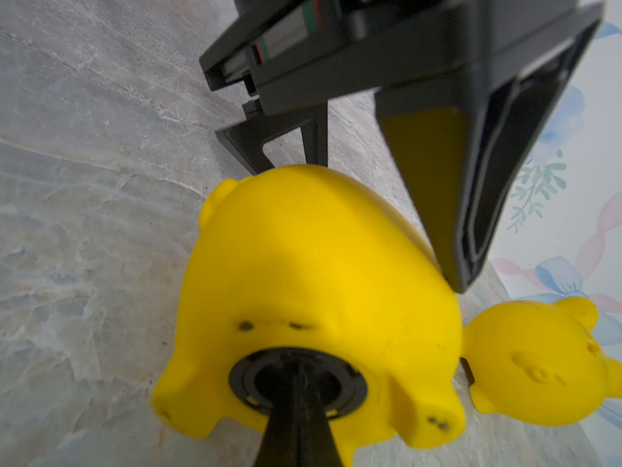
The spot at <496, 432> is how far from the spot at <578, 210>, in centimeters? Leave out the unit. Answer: 38
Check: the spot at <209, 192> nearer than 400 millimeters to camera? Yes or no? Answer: yes
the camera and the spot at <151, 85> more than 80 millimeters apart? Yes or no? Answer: yes
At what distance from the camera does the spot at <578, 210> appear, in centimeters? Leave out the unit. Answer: 47
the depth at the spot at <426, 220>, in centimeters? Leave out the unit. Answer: 7
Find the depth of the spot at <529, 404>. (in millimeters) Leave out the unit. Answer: 244
